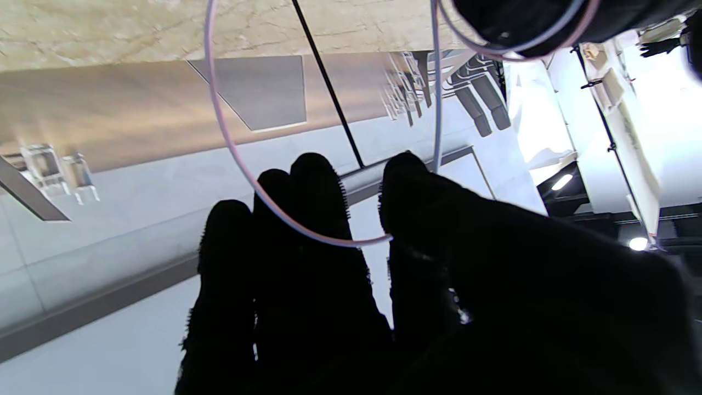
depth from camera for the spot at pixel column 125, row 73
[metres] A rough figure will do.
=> Approximately 0.41 m.
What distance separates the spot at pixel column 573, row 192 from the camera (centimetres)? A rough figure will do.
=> Approximately 437 cm.
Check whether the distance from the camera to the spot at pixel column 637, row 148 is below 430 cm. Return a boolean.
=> True
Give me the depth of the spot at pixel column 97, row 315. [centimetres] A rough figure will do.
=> Approximately 36 cm.
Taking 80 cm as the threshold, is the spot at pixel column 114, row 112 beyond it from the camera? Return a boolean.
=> False
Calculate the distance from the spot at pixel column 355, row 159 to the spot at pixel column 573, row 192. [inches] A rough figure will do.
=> Approximately 194 in.
